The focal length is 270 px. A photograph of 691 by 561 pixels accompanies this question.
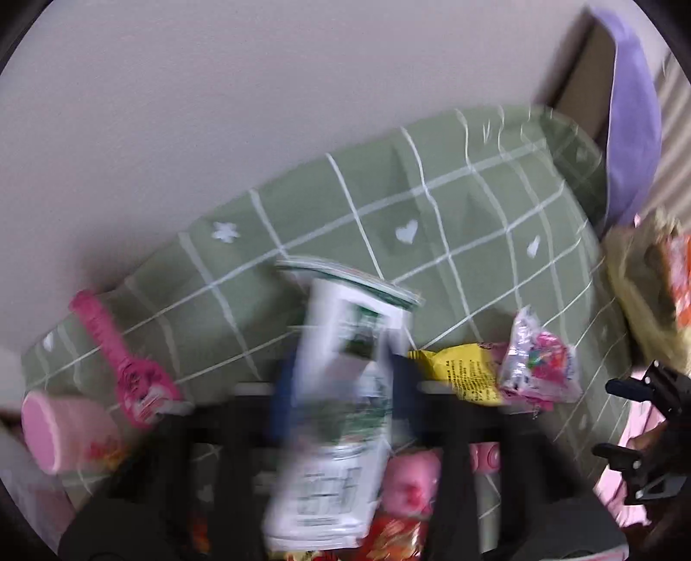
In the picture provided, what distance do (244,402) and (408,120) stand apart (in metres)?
0.181

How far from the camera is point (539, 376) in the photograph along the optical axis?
0.145 meters

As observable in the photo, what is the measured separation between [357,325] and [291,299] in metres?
0.058

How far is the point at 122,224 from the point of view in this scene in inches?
4.15

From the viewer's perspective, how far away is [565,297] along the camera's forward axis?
188 millimetres

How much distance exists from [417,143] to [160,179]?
0.152 m

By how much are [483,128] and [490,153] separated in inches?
0.82

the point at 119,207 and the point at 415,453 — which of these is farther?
the point at 415,453

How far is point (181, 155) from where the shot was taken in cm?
9.9

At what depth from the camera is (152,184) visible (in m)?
0.101

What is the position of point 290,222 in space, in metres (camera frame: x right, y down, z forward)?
(-0.031, -0.033, 0.157)

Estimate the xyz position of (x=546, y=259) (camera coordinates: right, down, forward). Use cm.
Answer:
(17.8, -1.5, 18.1)

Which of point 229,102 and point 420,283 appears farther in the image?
point 420,283

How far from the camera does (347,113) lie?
128 millimetres

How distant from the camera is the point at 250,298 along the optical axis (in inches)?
6.53

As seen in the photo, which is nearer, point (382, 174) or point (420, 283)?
point (382, 174)

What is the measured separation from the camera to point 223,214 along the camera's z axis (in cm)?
14.6

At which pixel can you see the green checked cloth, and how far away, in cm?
[454,216], 16.6 cm
